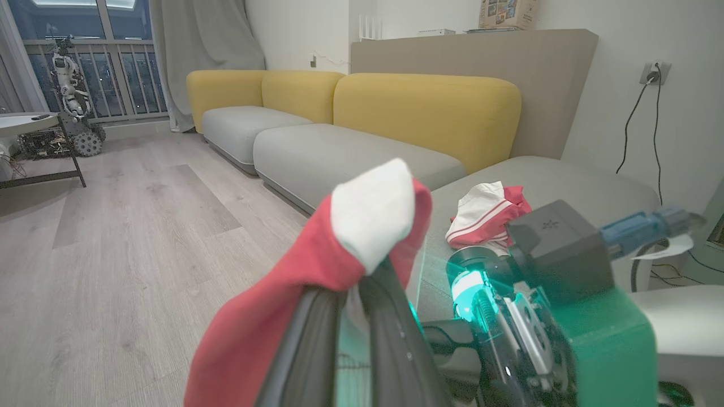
Q: Do you think the point at (602, 205) or the point at (177, 135) is closer to the camera?
A: The point at (602, 205).
Q: How far does the point at (412, 54) lie from the point of view of this shot in cm?
A: Approx. 168 cm.
Q: What's the camera's distance to the point at (164, 121) in cm?
A: Approx. 305 cm.
Q: Report the depth value at the point at (310, 116). Report lengths in cm.
A: Approx. 212 cm.
